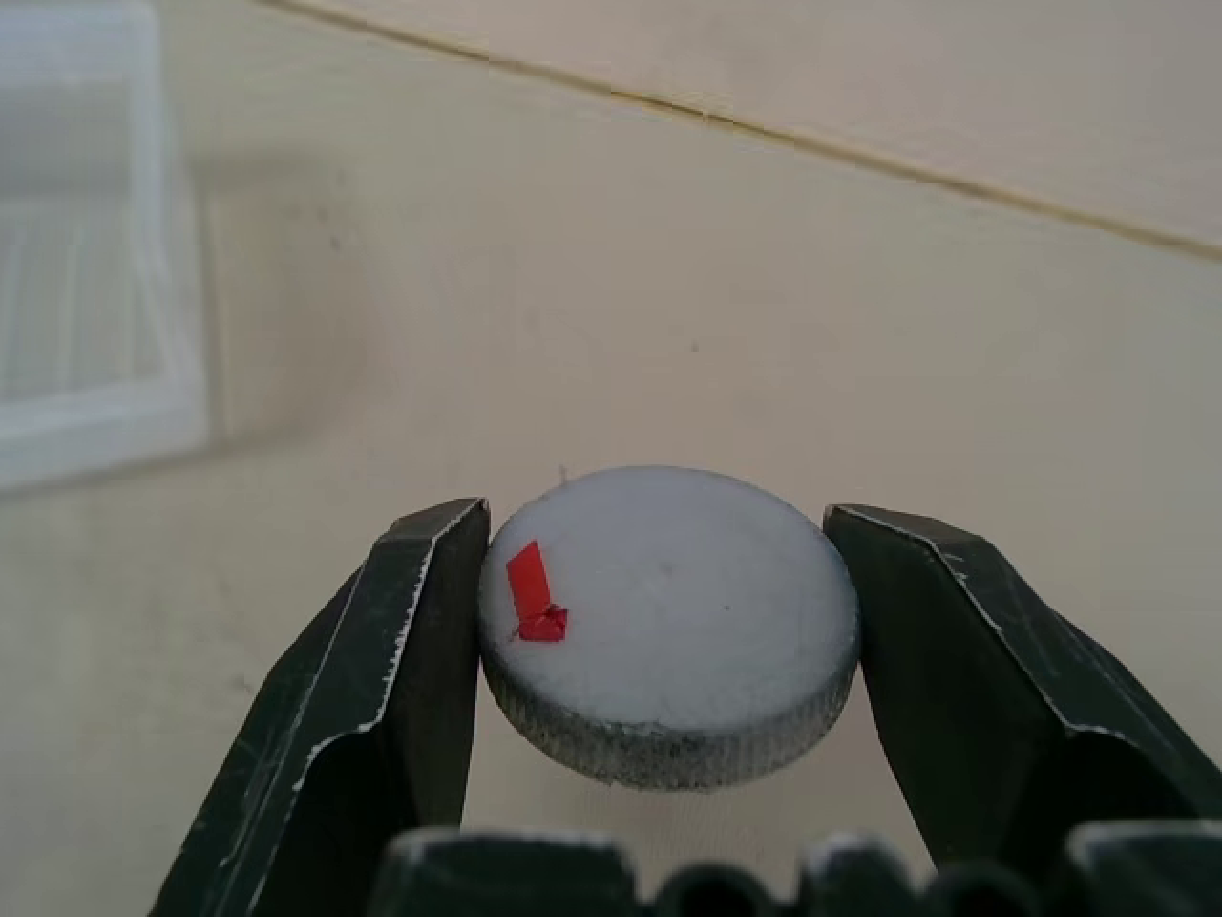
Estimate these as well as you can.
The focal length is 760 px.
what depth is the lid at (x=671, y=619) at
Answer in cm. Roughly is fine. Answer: Close to 8 cm.
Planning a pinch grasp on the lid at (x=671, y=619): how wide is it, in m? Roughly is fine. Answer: My estimate is 0.04 m.
